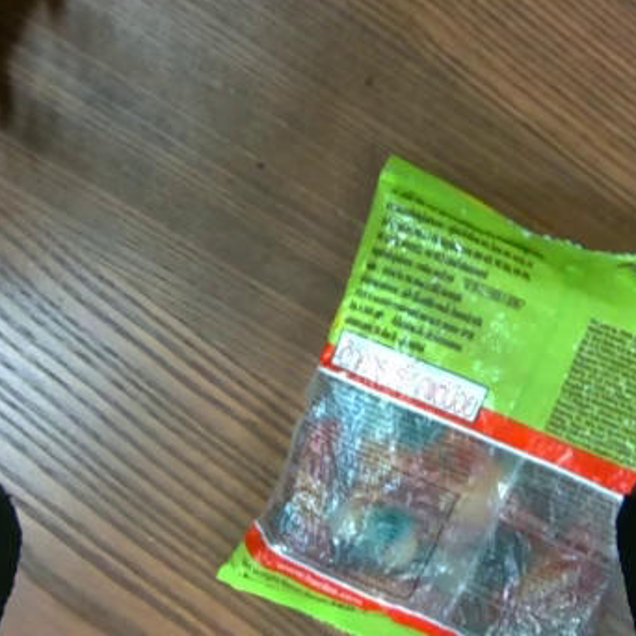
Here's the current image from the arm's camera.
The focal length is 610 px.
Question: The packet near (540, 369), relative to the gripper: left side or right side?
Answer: right

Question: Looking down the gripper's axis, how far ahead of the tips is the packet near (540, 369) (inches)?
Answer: 3.5

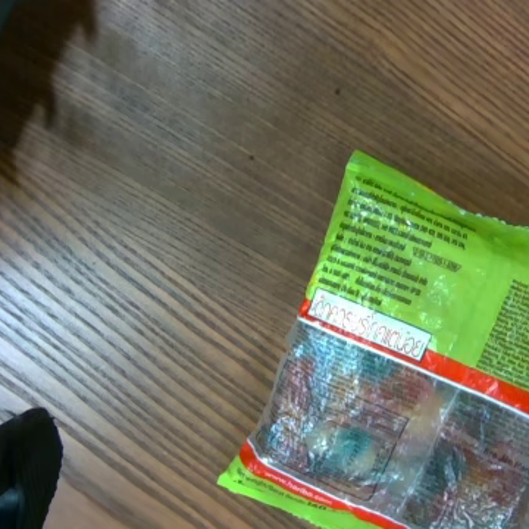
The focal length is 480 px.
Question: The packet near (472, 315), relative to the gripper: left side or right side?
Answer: right

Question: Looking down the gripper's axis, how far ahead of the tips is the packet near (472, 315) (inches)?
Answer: 3.5

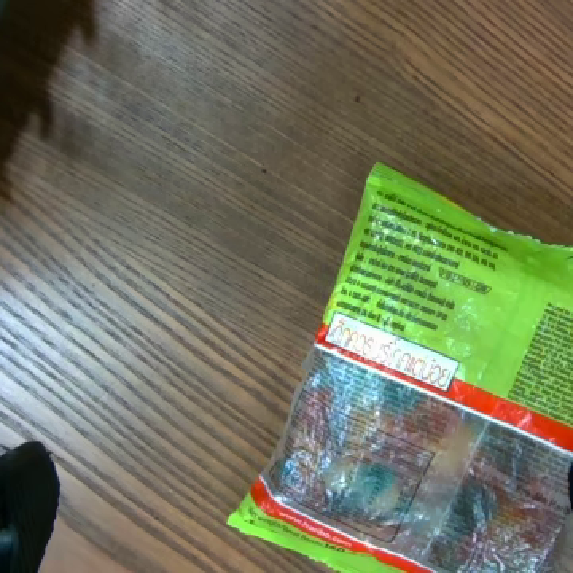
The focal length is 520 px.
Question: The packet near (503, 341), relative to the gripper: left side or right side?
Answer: right

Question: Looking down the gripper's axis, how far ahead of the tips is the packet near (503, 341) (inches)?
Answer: 3.5

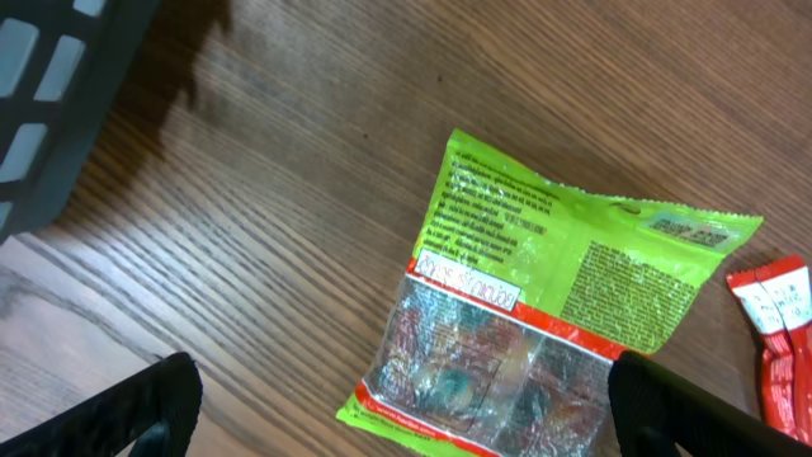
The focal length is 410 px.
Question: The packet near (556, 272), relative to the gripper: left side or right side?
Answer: right

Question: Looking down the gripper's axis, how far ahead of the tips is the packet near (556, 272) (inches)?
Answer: 3.5

